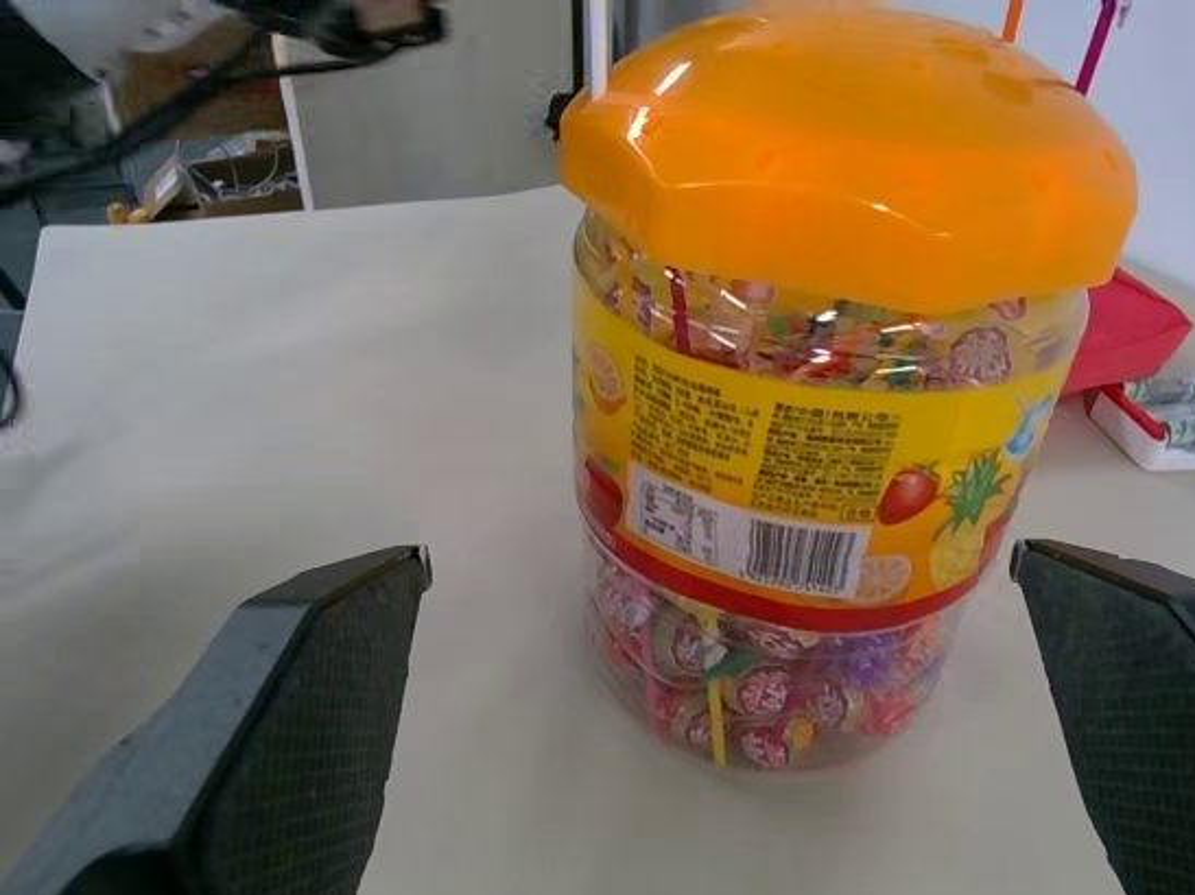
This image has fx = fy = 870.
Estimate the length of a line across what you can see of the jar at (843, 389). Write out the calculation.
Real size ≈ 13.0 cm
Opposite edges: (574, 401), (1063, 380)
Size in the image = √((1063 - 574)² + (401 - 380)²) = 489 px
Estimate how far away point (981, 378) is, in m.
0.200
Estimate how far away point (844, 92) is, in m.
0.184
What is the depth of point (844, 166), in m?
0.175
